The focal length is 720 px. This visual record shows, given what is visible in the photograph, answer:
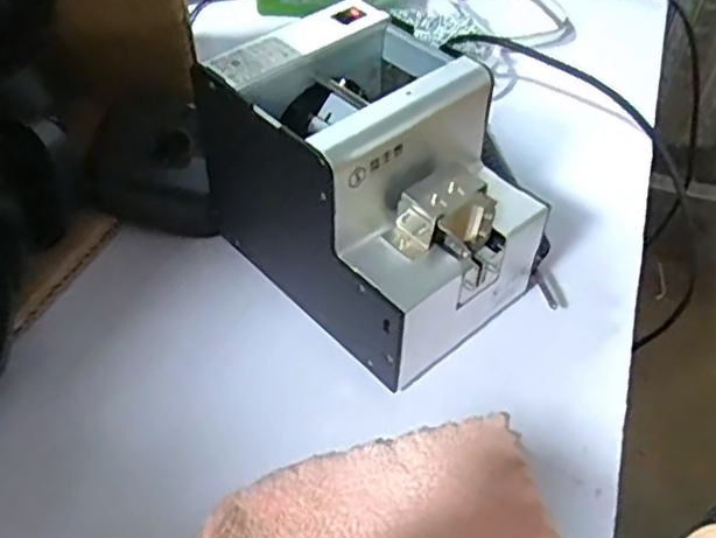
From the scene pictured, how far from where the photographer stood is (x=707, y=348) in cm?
122.9

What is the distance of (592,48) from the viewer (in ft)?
2.824

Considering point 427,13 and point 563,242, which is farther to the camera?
point 427,13

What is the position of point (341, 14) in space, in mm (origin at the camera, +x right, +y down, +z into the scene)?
(-10, -156, 442)

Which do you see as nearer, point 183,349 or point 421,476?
point 421,476

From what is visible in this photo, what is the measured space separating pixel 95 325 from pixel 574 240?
0.323 meters

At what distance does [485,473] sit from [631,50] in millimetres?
607

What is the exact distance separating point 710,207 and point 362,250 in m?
1.053

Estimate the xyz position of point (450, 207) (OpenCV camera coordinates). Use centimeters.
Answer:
(5.1, -3.4, 39.6)

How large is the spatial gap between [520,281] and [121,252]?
10.39 inches

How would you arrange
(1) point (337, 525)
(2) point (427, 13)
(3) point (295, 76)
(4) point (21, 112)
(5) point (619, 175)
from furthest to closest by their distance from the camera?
(2) point (427, 13) > (5) point (619, 175) > (4) point (21, 112) > (3) point (295, 76) > (1) point (337, 525)

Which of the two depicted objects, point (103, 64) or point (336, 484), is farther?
point (103, 64)

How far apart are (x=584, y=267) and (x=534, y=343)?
0.071 m

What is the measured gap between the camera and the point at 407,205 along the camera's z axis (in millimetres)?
396

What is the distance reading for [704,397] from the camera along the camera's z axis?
1.189 metres

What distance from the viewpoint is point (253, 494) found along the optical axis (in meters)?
0.377

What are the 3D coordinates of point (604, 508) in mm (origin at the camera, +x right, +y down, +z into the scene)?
(130, 126, 385)

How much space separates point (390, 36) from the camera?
0.448m

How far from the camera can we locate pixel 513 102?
64.8 cm

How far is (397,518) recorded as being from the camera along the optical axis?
375 mm

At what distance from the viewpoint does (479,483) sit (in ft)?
1.265

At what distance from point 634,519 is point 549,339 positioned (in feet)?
2.233

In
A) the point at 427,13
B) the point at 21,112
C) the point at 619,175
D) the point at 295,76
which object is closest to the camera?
the point at 295,76
